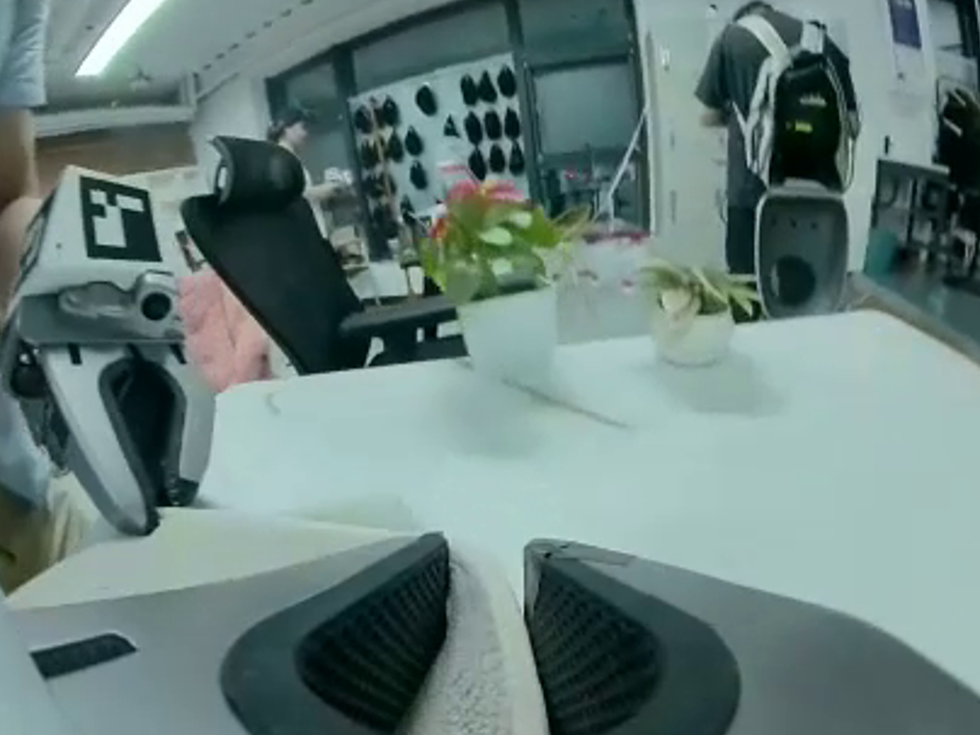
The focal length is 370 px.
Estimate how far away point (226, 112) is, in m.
3.07
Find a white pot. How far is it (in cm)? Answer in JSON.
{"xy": [510, 335], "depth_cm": 25.0}
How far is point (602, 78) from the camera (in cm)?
236.4
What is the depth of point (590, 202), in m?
2.78
